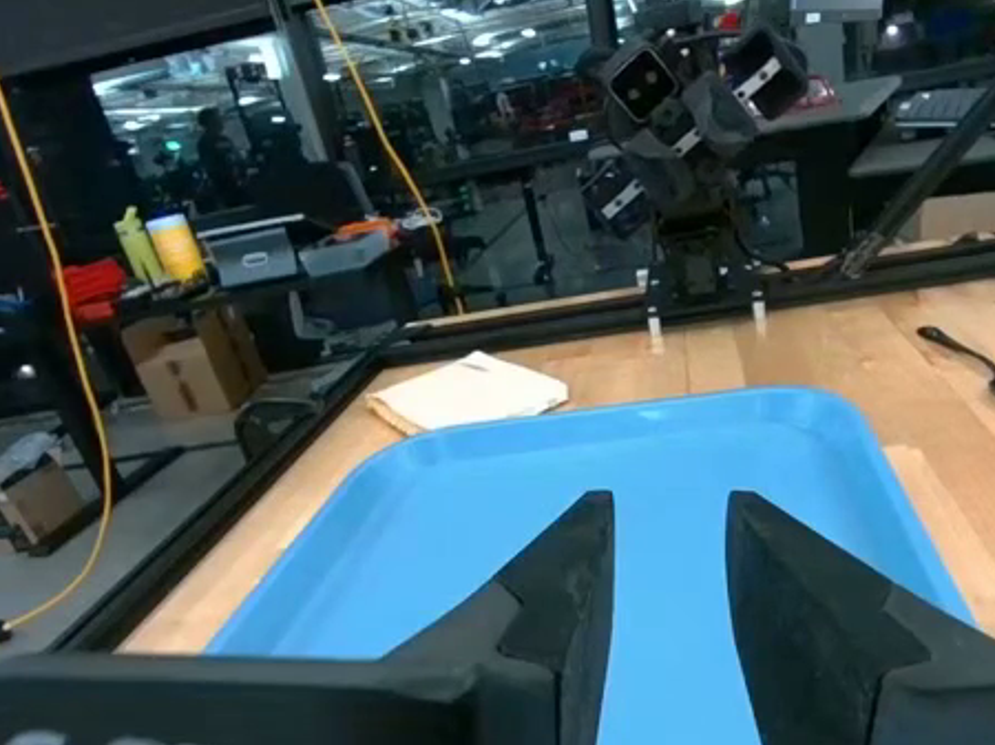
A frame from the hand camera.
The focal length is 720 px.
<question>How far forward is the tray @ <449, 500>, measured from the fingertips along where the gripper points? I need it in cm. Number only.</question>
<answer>34.6</answer>
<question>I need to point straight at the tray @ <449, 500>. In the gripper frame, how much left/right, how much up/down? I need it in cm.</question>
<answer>left by 11.6, down by 18.2</answer>
